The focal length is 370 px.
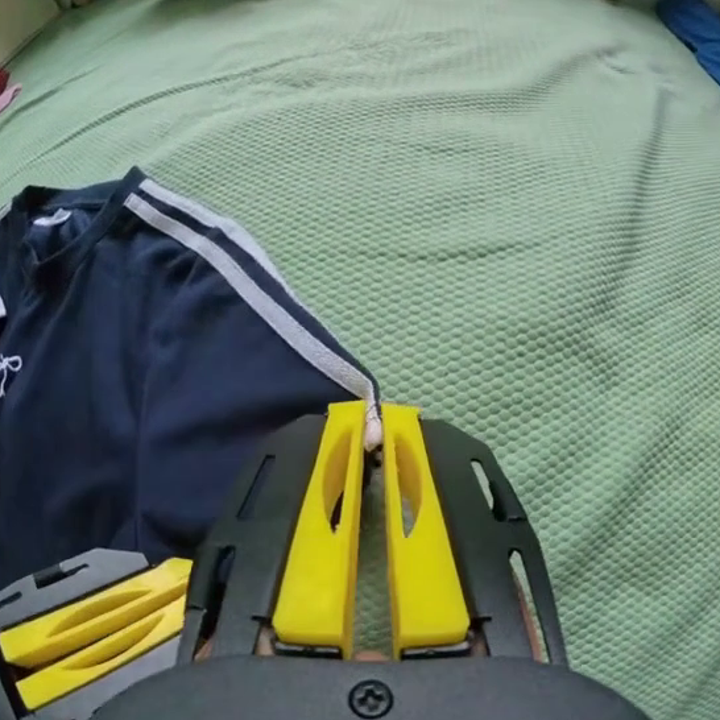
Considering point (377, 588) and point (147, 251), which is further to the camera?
point (147, 251)

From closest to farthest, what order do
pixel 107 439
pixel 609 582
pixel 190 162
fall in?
pixel 609 582 < pixel 107 439 < pixel 190 162

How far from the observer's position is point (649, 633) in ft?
0.537

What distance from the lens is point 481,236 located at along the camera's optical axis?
0.274 meters

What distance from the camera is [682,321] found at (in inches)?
9.89

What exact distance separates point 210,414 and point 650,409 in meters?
0.310

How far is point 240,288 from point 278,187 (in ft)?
0.381

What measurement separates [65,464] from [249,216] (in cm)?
25.9

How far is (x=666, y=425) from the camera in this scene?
0.218 meters

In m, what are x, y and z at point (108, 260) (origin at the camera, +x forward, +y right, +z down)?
(0.305, -0.238, -0.102)

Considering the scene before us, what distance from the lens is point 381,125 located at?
0.334 metres

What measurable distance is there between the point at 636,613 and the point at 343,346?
288 mm

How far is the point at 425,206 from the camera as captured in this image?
290mm

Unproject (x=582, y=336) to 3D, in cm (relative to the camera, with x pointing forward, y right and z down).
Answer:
(24.0, 16.1, -2.2)

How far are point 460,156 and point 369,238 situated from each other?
0.136 m

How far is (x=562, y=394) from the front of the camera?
0.227 m

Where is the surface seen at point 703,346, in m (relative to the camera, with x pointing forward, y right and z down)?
(0.240, 0.302, -0.026)

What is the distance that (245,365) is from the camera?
0.735 ft

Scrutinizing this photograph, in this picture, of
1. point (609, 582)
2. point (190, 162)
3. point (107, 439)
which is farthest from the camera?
point (190, 162)

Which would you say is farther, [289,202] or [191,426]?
[289,202]

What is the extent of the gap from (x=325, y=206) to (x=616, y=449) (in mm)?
292

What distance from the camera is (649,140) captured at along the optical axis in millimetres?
334

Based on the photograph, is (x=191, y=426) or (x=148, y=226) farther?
(x=148, y=226)
